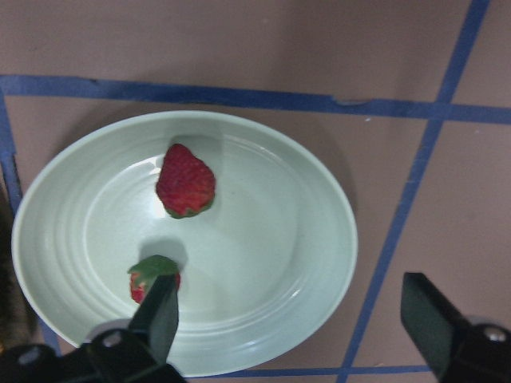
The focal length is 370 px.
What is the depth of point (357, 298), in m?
0.286
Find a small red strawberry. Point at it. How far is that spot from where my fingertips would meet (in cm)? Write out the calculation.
Where the fingertips would meet: at (288, 281), depth ≈ 15.9 cm
Small red strawberry: at (185, 185), depth ≈ 18.8 cm
Forward = object depth - fingertip depth = 18.8 - 15.9 = 2.9 cm
Right of the fingertips ≈ -5.0 cm
Down from the fingertips ≈ -4.1 cm
Distance = √(forward² + right² + down²) = √(2.9² + (-5.0)² + (-4.1)²) = 7.1 cm
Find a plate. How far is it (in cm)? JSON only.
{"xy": [267, 258], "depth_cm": 24.7}
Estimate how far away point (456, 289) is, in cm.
29.0
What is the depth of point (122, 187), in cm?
20.9
